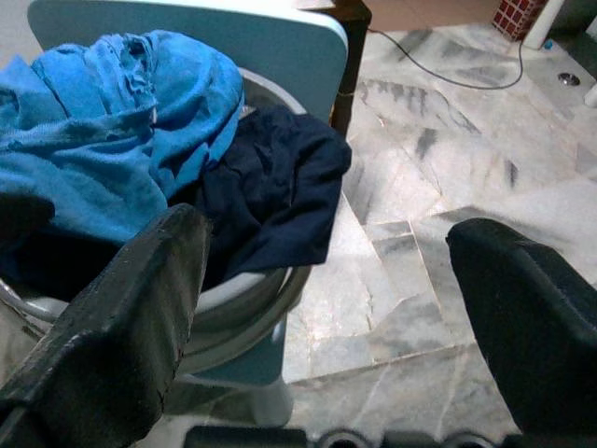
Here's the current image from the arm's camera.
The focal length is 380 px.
Question: Are the camera and the navy cloth at <275, 187> less than 0.7 m apart? Write 1 for yes and 0 for no.
Answer: 1

Question: Figure out the depth difference between the spot at pixel <506, 145> and the closer spot at pixel <124, 186>
A rough figure will do.
Answer: 1.01 m.

Question: Need to know the nearer one: the spot at pixel <367, 132> or the spot at pixel <159, 290>.
Answer: The spot at pixel <159, 290>.

